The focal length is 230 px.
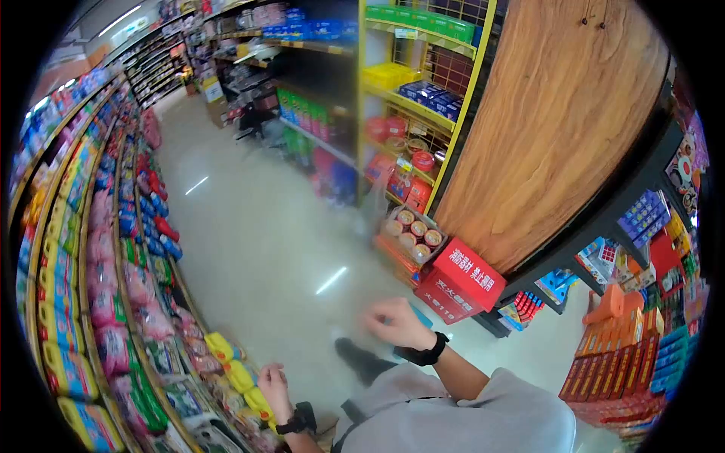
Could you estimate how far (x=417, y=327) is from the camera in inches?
13.31

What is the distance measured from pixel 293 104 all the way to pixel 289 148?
0.512 m

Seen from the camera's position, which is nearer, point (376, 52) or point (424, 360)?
point (424, 360)

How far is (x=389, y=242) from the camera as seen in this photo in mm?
1298

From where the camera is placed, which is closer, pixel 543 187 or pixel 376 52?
pixel 543 187

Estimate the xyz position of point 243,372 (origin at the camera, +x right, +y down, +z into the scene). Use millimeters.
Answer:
(-654, 799, 965)

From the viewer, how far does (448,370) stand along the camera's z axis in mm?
356

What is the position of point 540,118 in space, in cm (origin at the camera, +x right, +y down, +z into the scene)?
(53.5, -32.6, 48.4)

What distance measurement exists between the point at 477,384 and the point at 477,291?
2.344ft

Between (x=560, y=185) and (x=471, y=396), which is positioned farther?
(x=560, y=185)

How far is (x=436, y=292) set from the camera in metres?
1.210

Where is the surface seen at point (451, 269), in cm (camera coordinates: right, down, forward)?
(41.7, 19.9, 102.1)

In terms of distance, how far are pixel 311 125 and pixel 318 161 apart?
30.2 centimetres

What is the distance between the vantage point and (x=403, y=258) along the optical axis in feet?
4.069

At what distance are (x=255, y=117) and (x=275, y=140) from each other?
1.359 feet

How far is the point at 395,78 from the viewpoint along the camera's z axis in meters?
0.826

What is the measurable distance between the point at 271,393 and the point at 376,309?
0.279 m

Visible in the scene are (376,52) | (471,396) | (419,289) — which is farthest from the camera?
(419,289)

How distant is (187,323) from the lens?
40.78 inches

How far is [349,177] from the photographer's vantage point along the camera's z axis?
4.959 ft

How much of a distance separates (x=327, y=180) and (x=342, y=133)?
49.4cm

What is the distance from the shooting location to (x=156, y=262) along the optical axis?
48.72 inches

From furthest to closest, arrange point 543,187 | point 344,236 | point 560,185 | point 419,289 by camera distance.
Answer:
point 344,236
point 419,289
point 543,187
point 560,185
